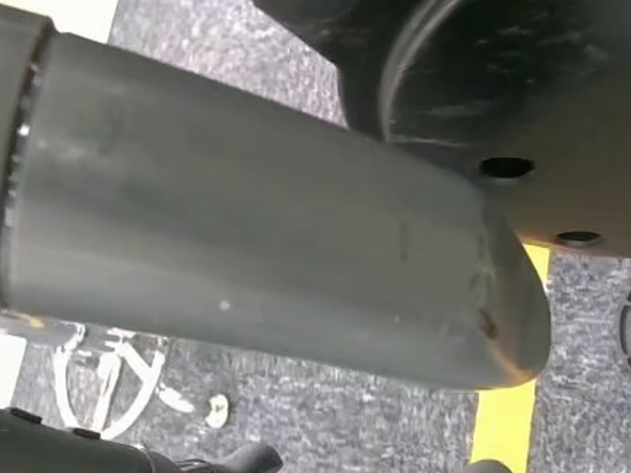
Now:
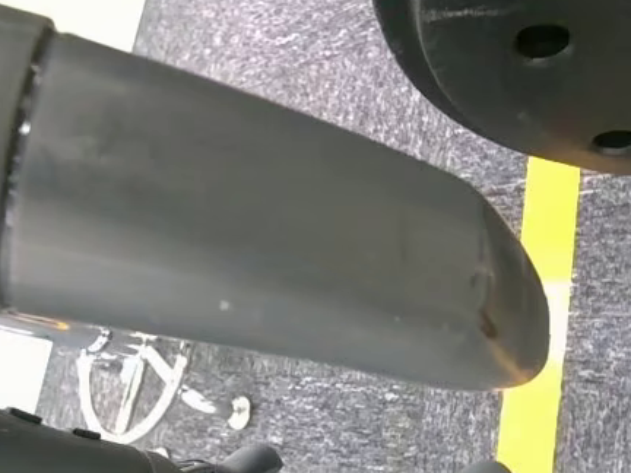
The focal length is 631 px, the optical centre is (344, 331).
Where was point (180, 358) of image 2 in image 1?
[157, 355]
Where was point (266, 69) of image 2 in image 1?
[245, 62]
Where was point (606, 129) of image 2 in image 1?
[569, 229]
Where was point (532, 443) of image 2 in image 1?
[507, 446]
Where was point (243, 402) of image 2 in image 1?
[221, 400]
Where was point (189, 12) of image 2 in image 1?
[166, 0]
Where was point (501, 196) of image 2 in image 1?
hidden
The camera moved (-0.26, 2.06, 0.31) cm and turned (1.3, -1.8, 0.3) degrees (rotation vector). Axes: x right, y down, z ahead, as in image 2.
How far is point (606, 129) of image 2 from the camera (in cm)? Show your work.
Same point in image 1: (569, 229)
Lens distortion: small
With the camera's turn undone = (569, 229) rotated by (-1.3, 1.8, -0.3) degrees = (590, 241)
Parallax in y = 241 - 129 = 112 px
Pixels from centre = 241 - 331 = -90 px
Depth = (focal length · move down - pixels from centre · move ahead) / parallax = (631 · 2.06 - (-90) · 0.31) / 112 = (1299.86 - (-27.9)) / 112 = 1327.76 / 112 = 11.9 cm
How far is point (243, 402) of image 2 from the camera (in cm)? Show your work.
Same point in image 1: (221, 400)
Lens distortion: small
With the camera's turn undone = (221, 400) rotated by (-1.3, 1.8, -0.3) degrees = (242, 415)
Parallax in y = 415 - 402 = 13 px
Pixels from centre = 415 - 331 = 84 px
Depth = (focal length · move down - pixels from centre · move ahead) / parallax = (631 · 2.06 - 84 · 0.31) / 13 = (1299.86 - 26.04) / 13 = 1273.82 / 13 = 98.0 cm
